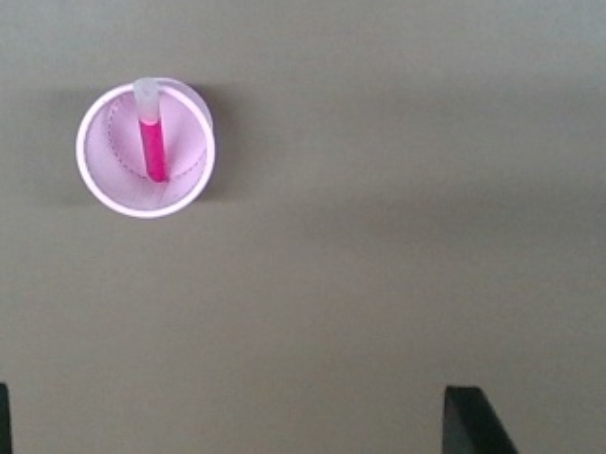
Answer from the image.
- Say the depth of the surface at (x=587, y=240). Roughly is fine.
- It's about 25 inches away.
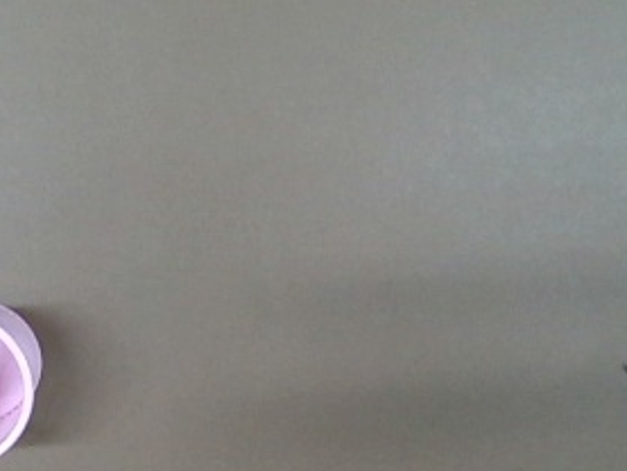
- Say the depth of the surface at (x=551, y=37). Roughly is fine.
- It's about 25 inches away.
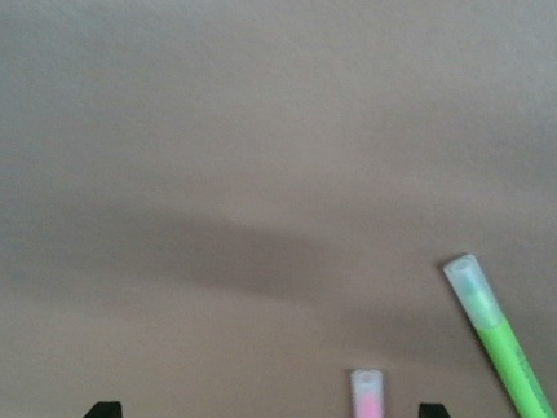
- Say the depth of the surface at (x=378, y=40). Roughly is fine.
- It's about 9 inches away.
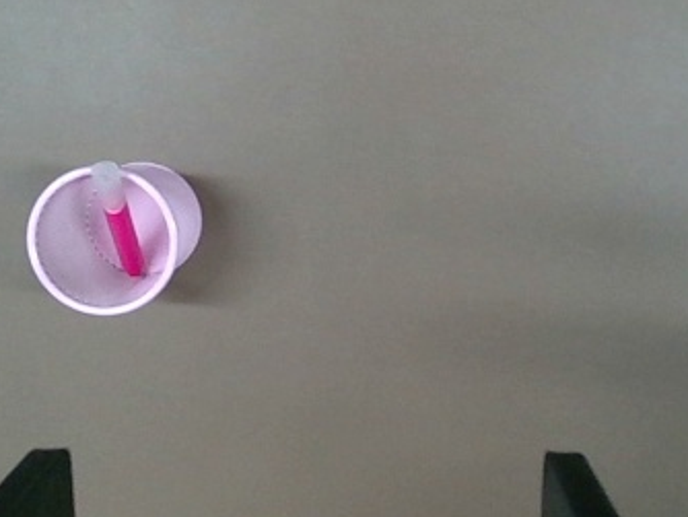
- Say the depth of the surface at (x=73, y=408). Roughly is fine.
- It's about 24 inches away.
